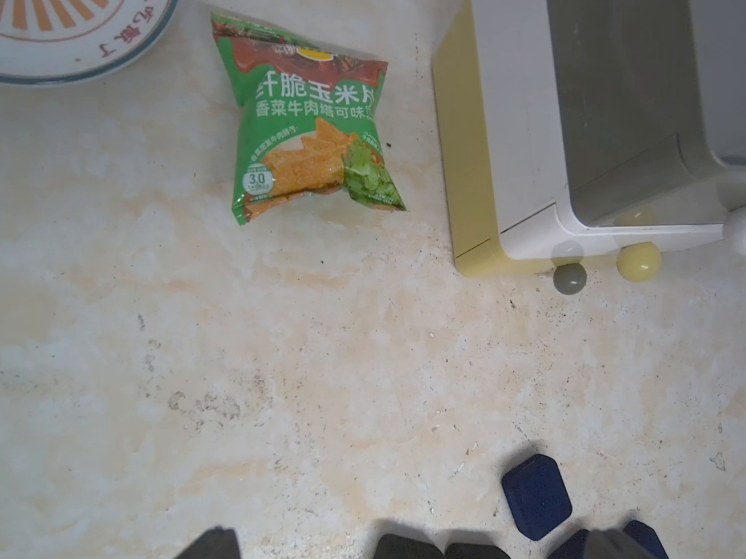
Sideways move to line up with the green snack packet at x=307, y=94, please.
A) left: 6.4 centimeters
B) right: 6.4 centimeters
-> A)
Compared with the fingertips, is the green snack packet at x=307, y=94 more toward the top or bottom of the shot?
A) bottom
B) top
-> B)
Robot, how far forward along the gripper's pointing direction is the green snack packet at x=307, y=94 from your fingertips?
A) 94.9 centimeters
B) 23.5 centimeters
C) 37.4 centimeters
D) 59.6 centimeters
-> B)
